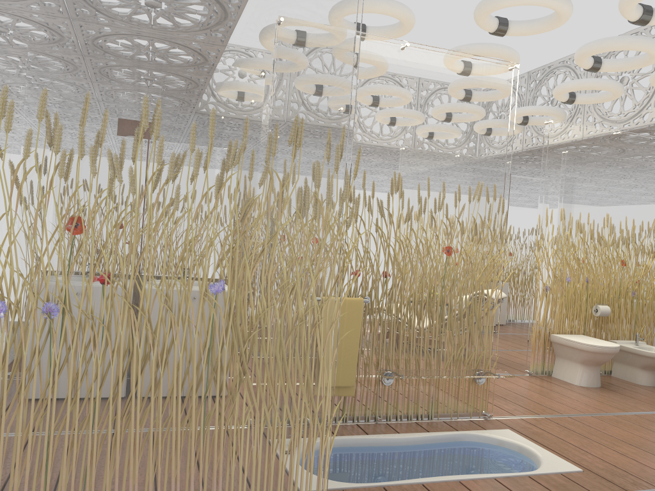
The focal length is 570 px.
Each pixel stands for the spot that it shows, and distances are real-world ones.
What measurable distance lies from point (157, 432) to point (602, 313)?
506 centimetres

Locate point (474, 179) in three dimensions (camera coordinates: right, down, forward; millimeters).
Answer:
(1044, -471, 4036)

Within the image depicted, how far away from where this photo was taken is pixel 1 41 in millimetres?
1990

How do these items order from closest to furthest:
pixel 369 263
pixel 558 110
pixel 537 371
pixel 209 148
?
pixel 209 148
pixel 369 263
pixel 537 371
pixel 558 110

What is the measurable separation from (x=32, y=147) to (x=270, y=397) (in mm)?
1313

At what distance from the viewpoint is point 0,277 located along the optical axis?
2.01 metres

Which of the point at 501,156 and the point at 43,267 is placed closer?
the point at 43,267

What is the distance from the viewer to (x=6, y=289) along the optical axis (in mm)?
2020

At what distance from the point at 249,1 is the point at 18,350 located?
158 cm

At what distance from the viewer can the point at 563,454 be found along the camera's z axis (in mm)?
3527

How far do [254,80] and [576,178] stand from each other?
4576 millimetres

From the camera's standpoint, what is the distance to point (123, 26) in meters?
2.11

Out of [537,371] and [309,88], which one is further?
[537,371]

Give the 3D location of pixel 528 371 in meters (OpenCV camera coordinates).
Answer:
(2.05, 1.29, 5.79)

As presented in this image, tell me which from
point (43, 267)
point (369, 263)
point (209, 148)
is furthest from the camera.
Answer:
point (369, 263)

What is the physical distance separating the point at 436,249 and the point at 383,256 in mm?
404

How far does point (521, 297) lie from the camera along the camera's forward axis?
10.1m

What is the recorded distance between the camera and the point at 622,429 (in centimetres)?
414

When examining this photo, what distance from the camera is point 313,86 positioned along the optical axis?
235 cm

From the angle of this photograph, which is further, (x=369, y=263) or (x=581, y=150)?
(x=581, y=150)

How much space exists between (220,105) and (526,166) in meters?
8.85

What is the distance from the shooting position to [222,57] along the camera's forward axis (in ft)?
7.32

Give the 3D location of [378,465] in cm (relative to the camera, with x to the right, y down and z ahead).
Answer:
(29, 126, 325)
